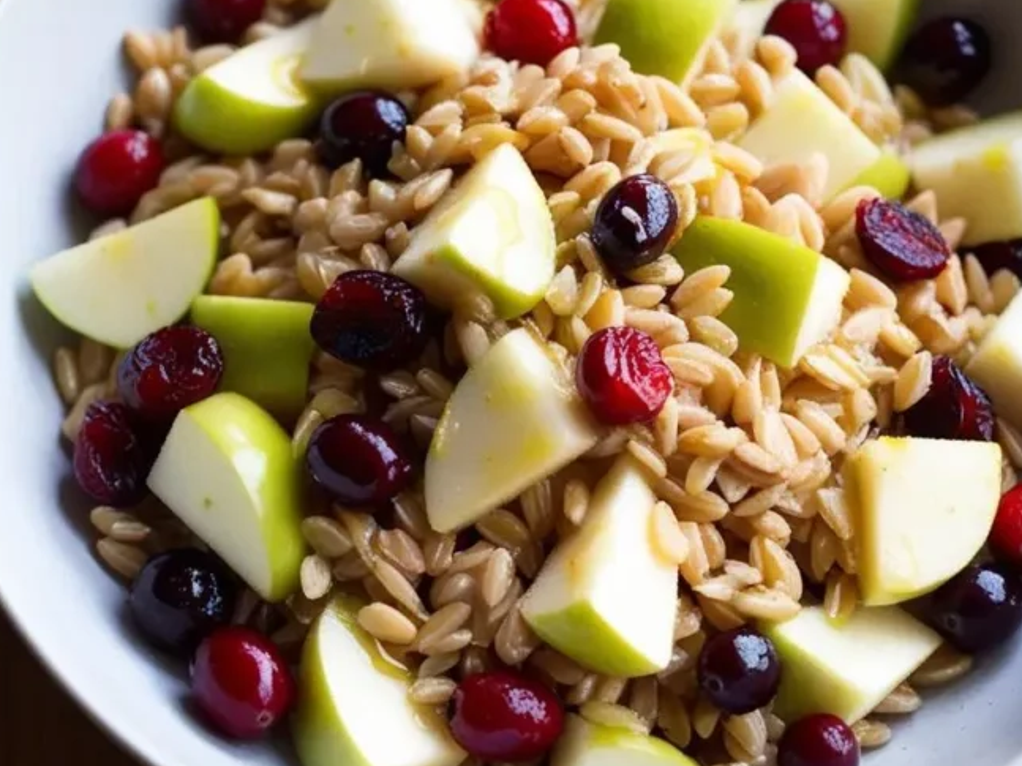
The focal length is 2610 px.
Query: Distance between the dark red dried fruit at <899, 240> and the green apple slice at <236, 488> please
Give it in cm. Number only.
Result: 9.9
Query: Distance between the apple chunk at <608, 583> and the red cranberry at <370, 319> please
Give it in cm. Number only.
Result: 4.8
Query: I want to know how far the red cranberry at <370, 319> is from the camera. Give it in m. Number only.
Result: 0.348
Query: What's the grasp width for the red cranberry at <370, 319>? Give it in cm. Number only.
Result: 1.3
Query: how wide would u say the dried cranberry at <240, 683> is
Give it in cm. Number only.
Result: 1.3
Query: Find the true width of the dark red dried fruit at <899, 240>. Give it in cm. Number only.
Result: 0.9
